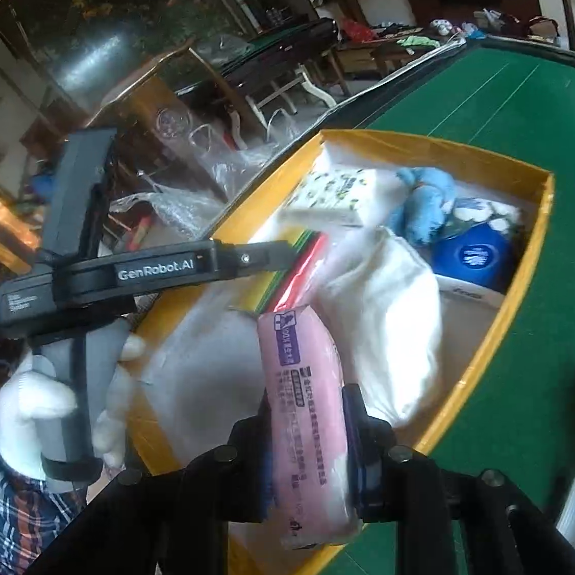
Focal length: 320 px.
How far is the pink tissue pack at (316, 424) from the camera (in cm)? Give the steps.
Physical size ≈ 2.2 cm
Endpoints: (271, 430), (344, 421)
Size in the image = √((344 − 271)² + (430 − 421)²) = 74 px
Distance = focal length × physical size ÷ size in the image = 320 × 2.2 ÷ 74 = 9.5 cm
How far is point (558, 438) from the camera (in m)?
0.11
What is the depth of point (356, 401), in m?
0.10
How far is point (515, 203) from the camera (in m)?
0.17
